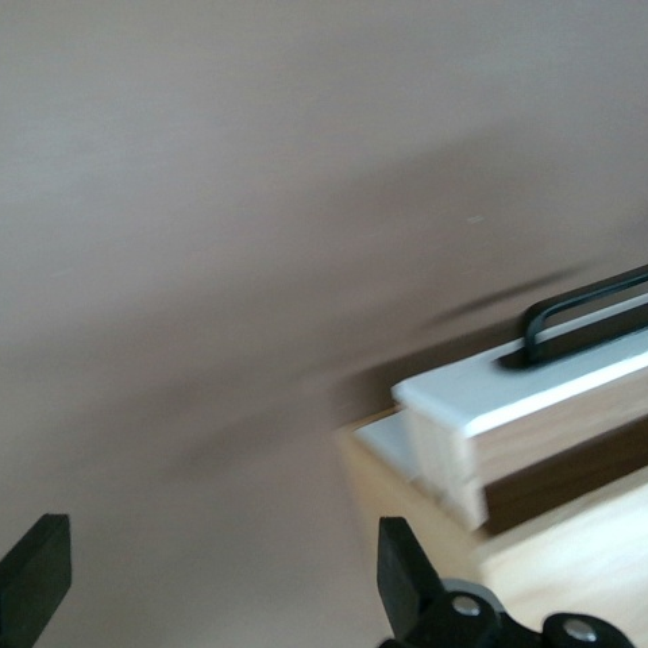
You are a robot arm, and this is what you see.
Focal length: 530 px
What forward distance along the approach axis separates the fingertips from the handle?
184 mm.
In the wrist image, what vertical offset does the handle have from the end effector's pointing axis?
Up by 72 mm.
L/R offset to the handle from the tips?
Right by 231 mm.
